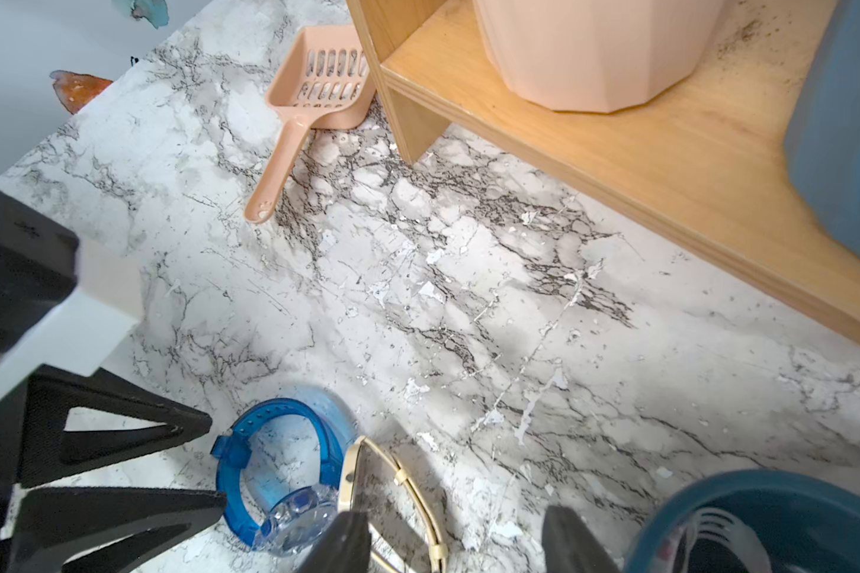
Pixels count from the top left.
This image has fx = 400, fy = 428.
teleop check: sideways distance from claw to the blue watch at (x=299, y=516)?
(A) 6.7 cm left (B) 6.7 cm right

(A)

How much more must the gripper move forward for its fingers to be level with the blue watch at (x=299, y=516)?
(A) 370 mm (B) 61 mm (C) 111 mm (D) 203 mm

(B)

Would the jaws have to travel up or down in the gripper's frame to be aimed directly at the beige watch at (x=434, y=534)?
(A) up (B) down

(B)

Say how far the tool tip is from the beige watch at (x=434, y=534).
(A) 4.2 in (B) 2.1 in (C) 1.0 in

(A)

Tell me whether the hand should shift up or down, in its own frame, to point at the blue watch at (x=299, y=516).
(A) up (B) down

(B)

